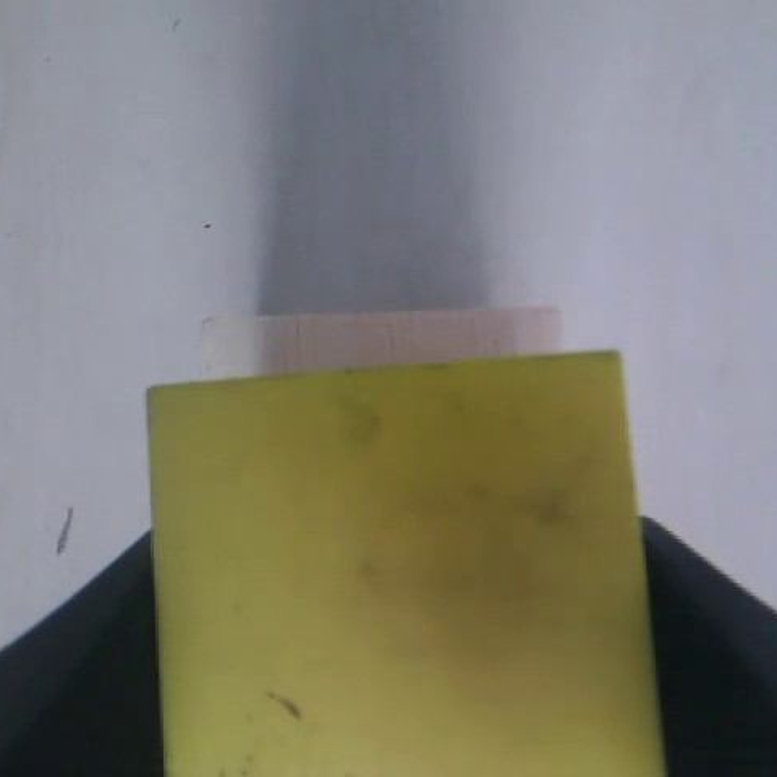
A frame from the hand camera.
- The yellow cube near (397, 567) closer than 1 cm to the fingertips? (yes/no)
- No.
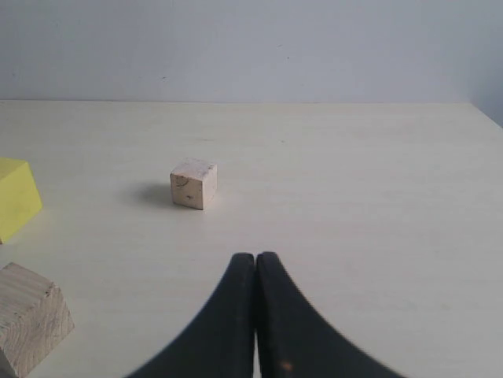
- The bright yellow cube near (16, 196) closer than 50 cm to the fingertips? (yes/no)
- Yes.
